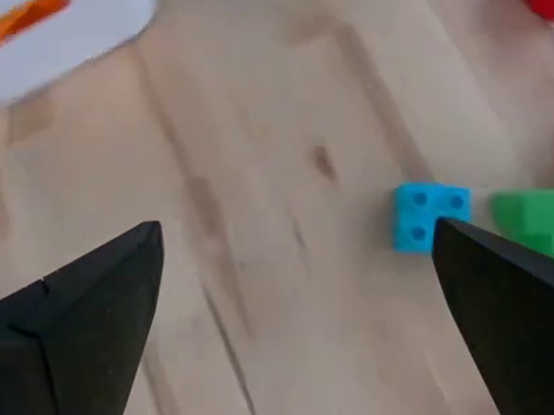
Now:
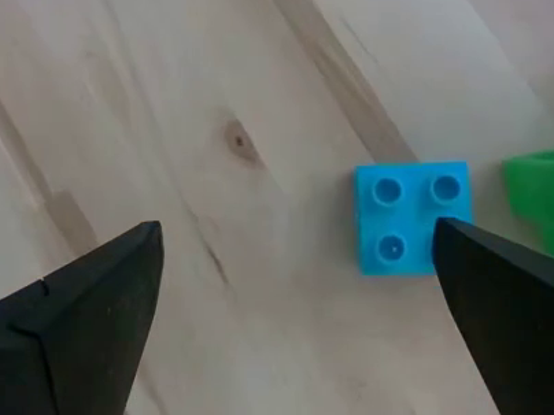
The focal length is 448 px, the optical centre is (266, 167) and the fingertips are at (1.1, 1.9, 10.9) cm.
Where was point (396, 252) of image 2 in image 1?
[422, 236]
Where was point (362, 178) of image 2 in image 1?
[404, 190]
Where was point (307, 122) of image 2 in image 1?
[368, 153]
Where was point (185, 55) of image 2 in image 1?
[292, 101]
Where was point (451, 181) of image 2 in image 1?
[459, 198]
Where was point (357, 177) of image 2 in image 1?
[399, 191]
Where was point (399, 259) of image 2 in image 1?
[423, 241]
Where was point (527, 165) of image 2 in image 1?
[506, 194]
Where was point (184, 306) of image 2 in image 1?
[274, 265]
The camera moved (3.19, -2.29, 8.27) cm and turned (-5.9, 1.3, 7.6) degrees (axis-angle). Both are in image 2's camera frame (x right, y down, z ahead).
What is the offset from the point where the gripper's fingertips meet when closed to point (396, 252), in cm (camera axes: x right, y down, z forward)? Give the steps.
Match in image 1: (422, 236)
Lens distortion: small
With the camera's turn undone = (422, 236) rotated by (5.9, -1.3, -7.6) degrees = (414, 169)
Shift in y = 169 - 252 = -83 px
Pixels from centre = 169 - 167 = 2 px
Depth = (focal length * move down - pixels from centre * move ahead) / shift = (448 * (-2.29) - 2 * 8.27) / (-83) = (-1025.92 - 16.54) / (-83) = -1042.46 / (-83) = 12.6 cm
Right of the camera = (x - centre x) * depth / focal length = (396 - 266) * 12.6 / 448 = 3.7 cm
Down from the camera = (y - centre y) * depth / focal length = (252 - 167) * 12.6 / 448 = 2.4 cm
From the fingertips = (right, down, depth) - fingertips = (3.7, 2.4, 12.6) - (1.1, 1.9, 10.9) = (2.6, 0.5, 1.7) cm
If I closed now, would that point be between the fingertips? maybe
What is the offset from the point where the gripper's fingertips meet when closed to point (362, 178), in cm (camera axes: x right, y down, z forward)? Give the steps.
Match in image 1: (404, 190)
Lens distortion: small
With the camera's turn undone = (404, 190) rotated by (5.9, -1.3, -7.6) degrees = (392, 126)
Shift in y = 126 - 178 = -52 px
Pixels from centre = 126 - 167 = -41 px
Depth = (focal length * move down - pixels from centre * move ahead) / shift = (448 * (-2.29) - (-41) * 8.27) / (-52) = (-1025.92 - (-339.07)) / (-52) = -686.85 / (-52) = 13.2 cm
Right of the camera = (x - centre x) * depth / focal length = (362 - 266) * 13.2 / 448 = 2.8 cm
Down from the camera = (y - centre y) * depth / focal length = (178 - 167) * 13.2 / 448 = 0.3 cm
From the fingertips = (right, down, depth) - fingertips = (2.8, 0.3, 13.2) - (1.1, 1.9, 10.9) = (1.7, -1.6, 2.3) cm
If I closed now, would that point be between the fingertips? no
